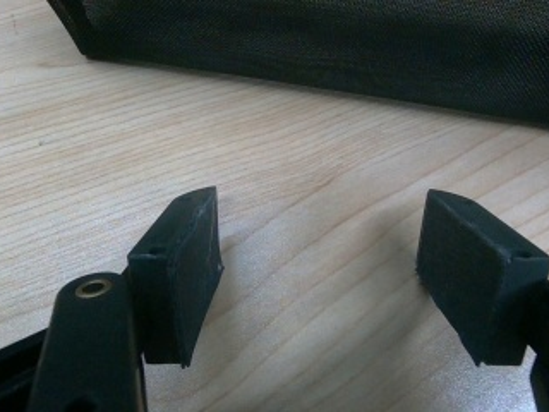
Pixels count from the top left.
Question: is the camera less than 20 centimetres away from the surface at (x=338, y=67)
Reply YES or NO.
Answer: YES

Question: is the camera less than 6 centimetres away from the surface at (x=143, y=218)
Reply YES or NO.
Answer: NO

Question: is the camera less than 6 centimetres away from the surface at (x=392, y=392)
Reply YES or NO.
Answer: NO

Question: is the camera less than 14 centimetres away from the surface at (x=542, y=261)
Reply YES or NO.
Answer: YES

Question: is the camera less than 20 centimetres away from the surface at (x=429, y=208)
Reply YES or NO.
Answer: YES

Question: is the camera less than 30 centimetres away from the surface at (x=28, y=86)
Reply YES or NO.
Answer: YES

